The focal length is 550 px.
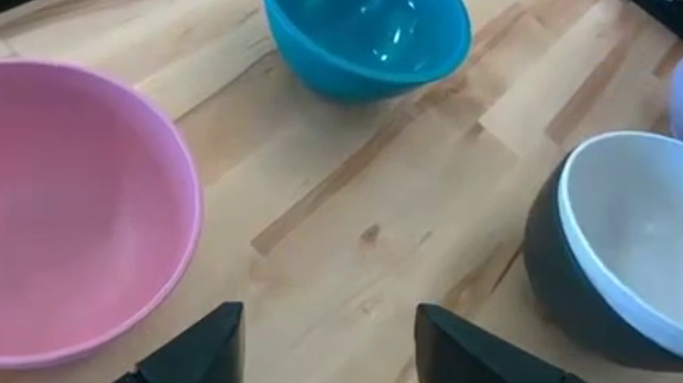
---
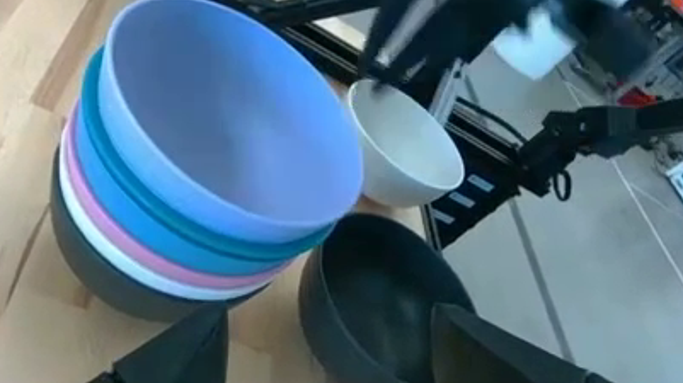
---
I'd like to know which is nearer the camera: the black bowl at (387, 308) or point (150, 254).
point (150, 254)
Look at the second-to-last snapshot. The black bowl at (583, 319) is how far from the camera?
327 mm
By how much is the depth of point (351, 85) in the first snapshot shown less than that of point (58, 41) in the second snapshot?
94 mm
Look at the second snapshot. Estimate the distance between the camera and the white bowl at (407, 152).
624 mm
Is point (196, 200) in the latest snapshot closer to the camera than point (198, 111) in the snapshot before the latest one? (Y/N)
Y
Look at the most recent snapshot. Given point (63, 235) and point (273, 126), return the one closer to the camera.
point (63, 235)
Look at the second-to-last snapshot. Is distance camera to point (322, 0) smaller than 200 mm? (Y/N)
N
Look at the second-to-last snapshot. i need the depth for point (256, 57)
412 mm
